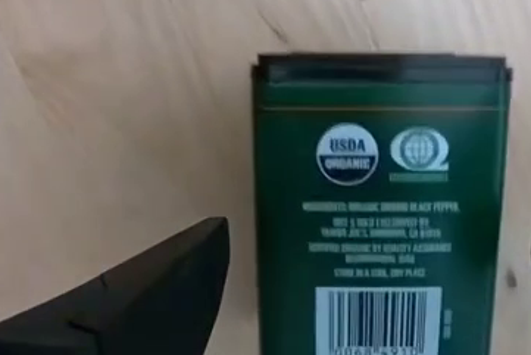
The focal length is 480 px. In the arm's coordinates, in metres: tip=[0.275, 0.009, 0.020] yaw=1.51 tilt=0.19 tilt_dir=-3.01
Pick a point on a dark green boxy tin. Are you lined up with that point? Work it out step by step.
Dark green boxy tin: pixel (381, 124)
Spot straight below the gripper: (381, 234)
Gap right in the picture ≈ -0.001 m
Gap up in the picture ≈ 0.026 m
Picture right, in the arm's axes = (cos(yaw), sin(yaw)) = (cos(1.51), sin(1.51)) = (0.061, 0.998)
Picture up, in the arm's axes = (-sin(yaw), cos(yaw)) = (-0.998, 0.061)
Move = gap right * picture right + gap up * picture up = -0.001 * (0.061, 0.998) + 0.026 * (-0.998, 0.061) = (-0.026, 0.001) m
New position = tip + move = (0.275, 0.009) + (-0.026, 0.001) = (0.249, 0.010) m
Length of the move = sqrt((-0.026)^2 + 0.001^2) = 0.026 m
Lined up (within 0.02 m)? 0.026 >= 0.02, so no
